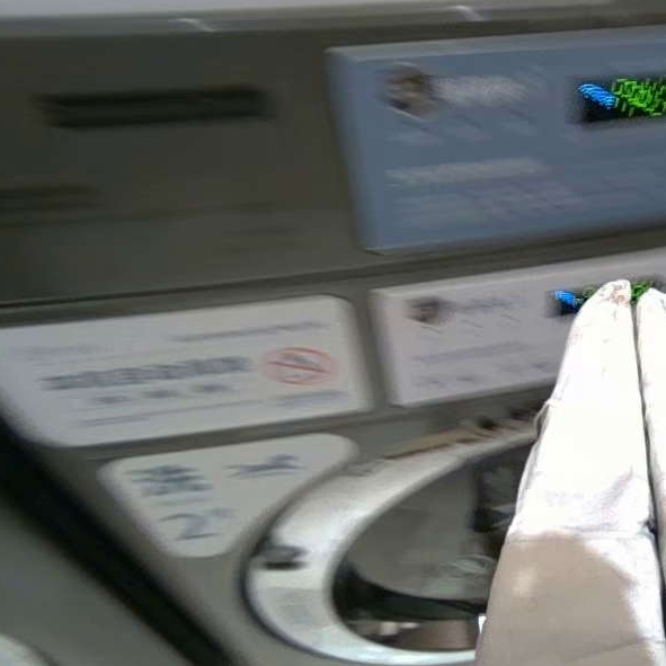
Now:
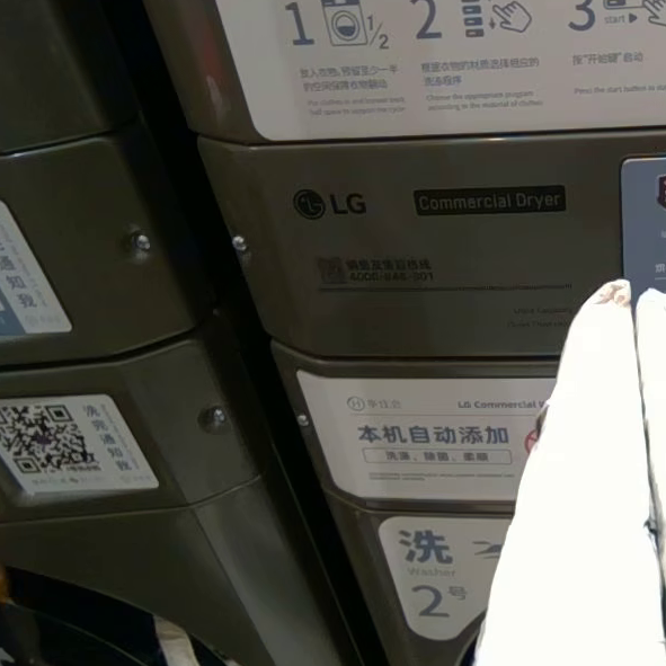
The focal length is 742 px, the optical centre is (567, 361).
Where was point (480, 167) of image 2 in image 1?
[131, 63]
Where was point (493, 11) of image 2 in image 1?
out of view
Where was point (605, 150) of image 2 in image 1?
[299, 38]
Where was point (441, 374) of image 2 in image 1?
[140, 311]
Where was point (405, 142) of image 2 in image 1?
[2, 29]
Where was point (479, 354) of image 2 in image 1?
[186, 284]
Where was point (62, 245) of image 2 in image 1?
out of view
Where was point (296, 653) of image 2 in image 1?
[37, 596]
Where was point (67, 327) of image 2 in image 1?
out of view
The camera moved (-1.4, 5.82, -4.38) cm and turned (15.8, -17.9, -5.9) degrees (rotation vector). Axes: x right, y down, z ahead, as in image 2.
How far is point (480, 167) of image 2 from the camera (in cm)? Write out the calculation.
In image 1: (131, 63)
Lens distortion: small
Corrected for the turn = (131, 63) rotated by (-15.8, 17.9, 5.9) degrees = (437, 278)
Parallax in y = 278 - 167 = 111 px
Pixels from centre = 278 - 361 = -83 px
Depth = (focal length * move down - pixels from centre * move ahead) / parallax = (742 * 5.82 - (-83) * (-4.38)) / 111 = (4318.44 - 363.54) / 111 = 3954.9 / 111 = 35.6 cm
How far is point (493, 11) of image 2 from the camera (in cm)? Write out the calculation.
In image 1: out of view, so can't triangulate
Depth: about 31.9 cm
